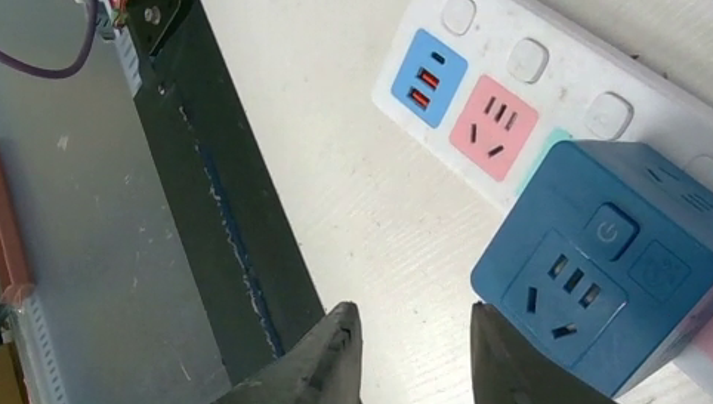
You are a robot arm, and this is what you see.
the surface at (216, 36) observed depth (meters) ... 0.458
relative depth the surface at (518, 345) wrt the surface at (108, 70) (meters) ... -0.473
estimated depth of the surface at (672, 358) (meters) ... 0.209
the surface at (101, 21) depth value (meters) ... 0.575
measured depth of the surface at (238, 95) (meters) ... 0.443
